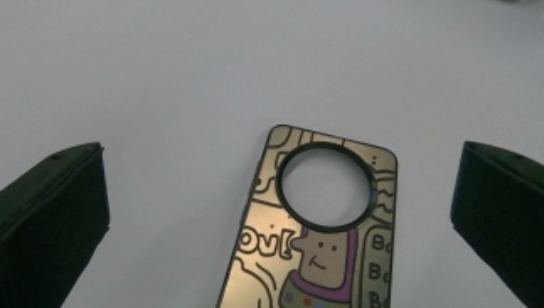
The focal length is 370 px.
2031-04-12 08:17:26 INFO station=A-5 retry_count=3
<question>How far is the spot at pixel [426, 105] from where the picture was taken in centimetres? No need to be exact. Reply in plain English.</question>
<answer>I'd say 26 centimeters.</answer>
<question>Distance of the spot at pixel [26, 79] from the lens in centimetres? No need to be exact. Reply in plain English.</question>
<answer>Its depth is about 25 centimeters.</answer>
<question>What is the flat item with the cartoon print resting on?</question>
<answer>The flat cartoon-printed item is lying on a plain, pale surface.</answer>
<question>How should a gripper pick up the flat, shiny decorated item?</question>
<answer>Gently by its edges, to avoid scratching it.</answer>
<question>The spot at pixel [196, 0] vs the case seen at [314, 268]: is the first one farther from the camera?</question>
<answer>yes</answer>
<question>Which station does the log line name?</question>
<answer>A-5</answer>
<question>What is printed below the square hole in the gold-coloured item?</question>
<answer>The hole is round; a cartoon figure is below it.</answer>
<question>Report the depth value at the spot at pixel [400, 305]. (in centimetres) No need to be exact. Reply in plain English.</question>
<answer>Its depth is about 19 centimeters.</answer>
